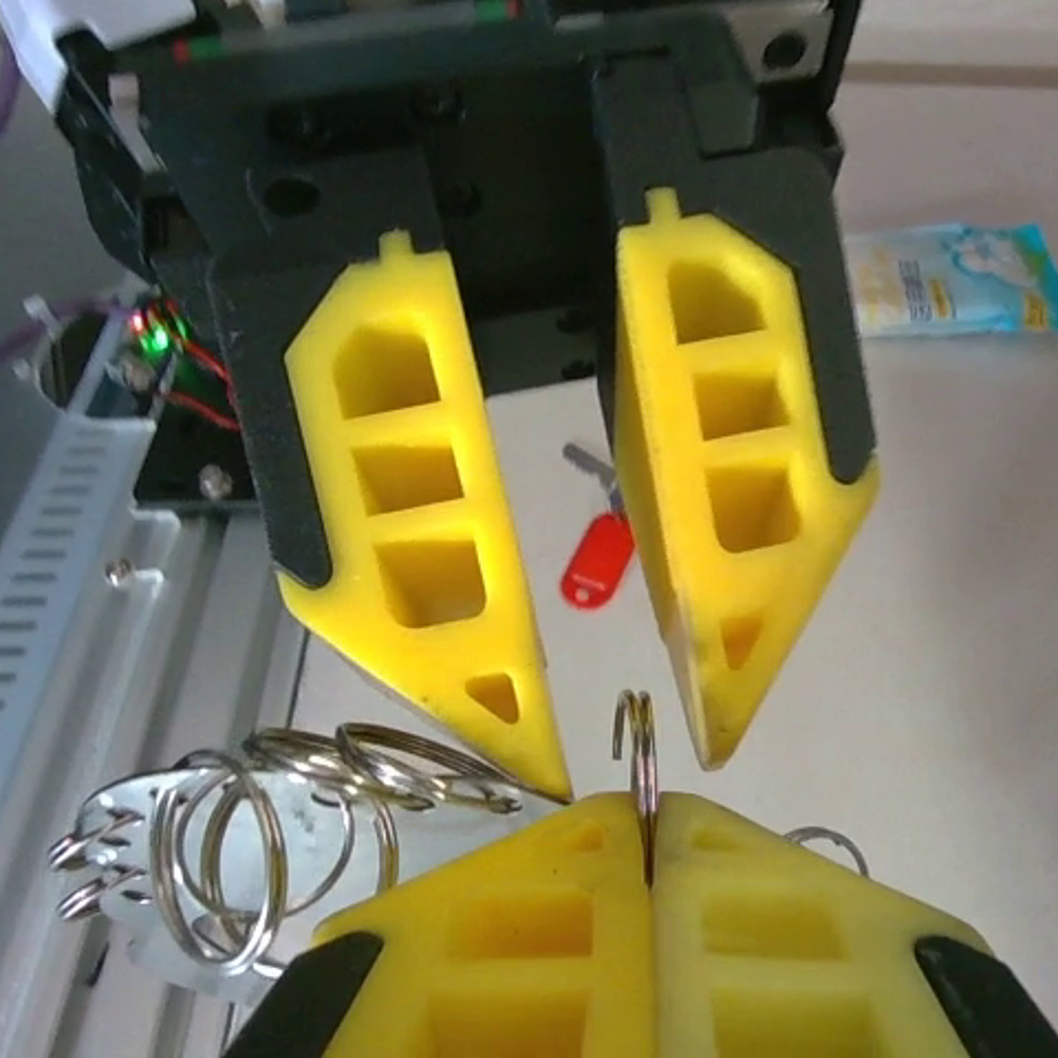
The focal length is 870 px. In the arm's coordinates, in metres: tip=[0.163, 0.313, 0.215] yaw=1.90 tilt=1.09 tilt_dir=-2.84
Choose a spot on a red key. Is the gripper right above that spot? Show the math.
Red key: pixel (598, 556)
Spot straight below the gripper: (603, 1032)
Error right in the picture ≈ -0.007 m
Error up in the picture ≈ 0.169 m
Picture right, in the arm's axes = (cos(yaw), sin(yaw)) = (cos(1.90), sin(1.90)) = (-0.323, 0.946)
Picture up, in the arm's axes = (-sin(yaw), cos(yaw)) = (-0.946, -0.323)
Move = error right × picture right + error up × picture up = -0.007 × (-0.323, 0.946) + 0.169 × (-0.946, -0.323) = (-0.158, -0.061) m
Goal = tip + move = (0.163, 0.313) + (-0.158, -0.061) = (0.005, 0.252) m
Length of the move = √((-0.158)² + (-0.061)²) = 0.169 m
Lined up (within 0.02 m)? 0.169 ≥ 0.02, so no
